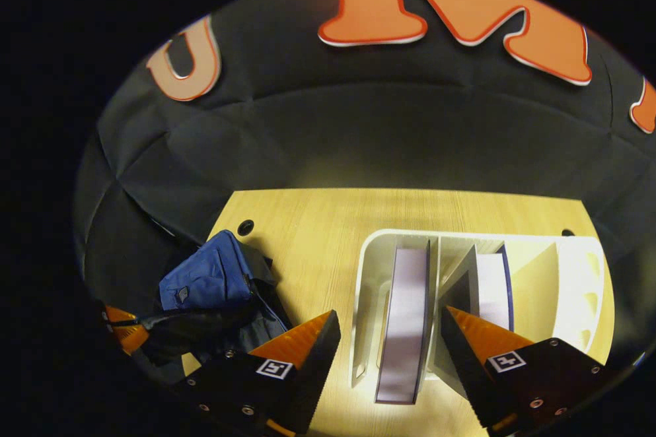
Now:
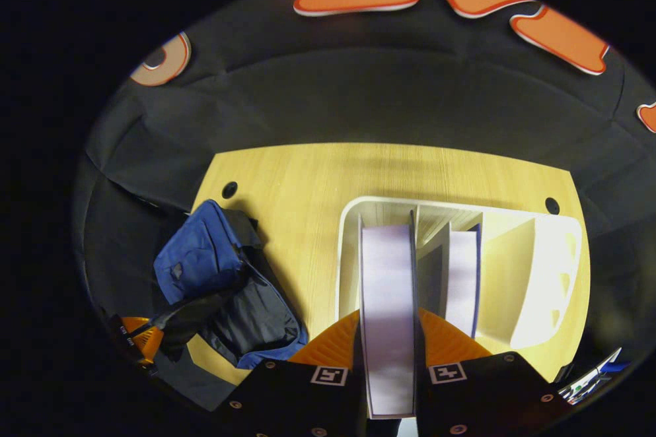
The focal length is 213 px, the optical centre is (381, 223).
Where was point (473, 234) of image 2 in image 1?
[499, 257]
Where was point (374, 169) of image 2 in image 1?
[392, 212]
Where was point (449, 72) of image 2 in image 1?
[457, 108]
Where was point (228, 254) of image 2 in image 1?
[238, 283]
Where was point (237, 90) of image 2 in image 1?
[261, 124]
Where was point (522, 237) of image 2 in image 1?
[545, 264]
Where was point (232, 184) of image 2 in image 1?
[249, 222]
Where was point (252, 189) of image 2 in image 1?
[268, 228]
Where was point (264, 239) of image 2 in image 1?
[277, 278]
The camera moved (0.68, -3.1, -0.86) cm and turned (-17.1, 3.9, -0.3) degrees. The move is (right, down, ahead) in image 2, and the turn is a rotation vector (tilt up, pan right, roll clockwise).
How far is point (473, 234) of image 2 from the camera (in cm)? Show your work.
Match in image 1: (499, 257)
Lens distortion: too large to triangulate
Depth ≈ 18.7 cm
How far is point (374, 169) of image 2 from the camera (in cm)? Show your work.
Match in image 1: (392, 212)
Lens distortion: too large to triangulate
Depth ≈ 45.1 cm
